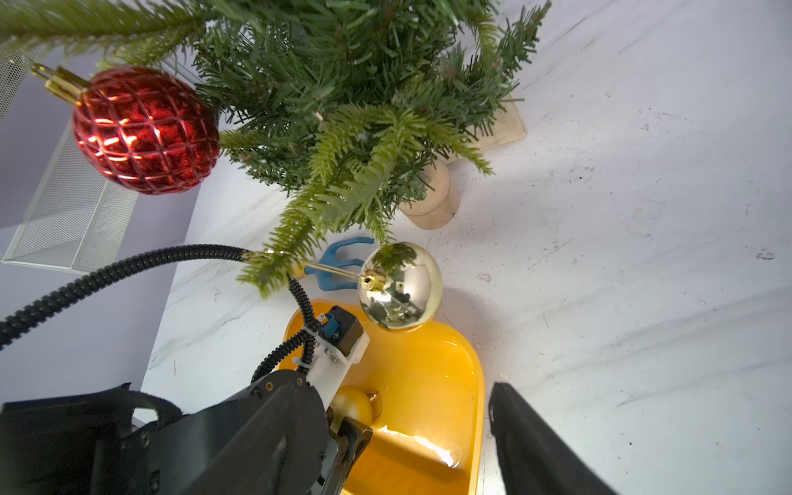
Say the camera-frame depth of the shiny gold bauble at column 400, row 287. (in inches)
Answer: Estimated at 7.4 inches.
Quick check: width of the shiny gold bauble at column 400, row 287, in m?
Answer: 0.061 metres, roughly.
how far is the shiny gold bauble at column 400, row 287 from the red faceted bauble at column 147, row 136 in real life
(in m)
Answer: I'd say 0.154 metres.
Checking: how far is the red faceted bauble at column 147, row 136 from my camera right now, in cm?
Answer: 13.1 centimetres.
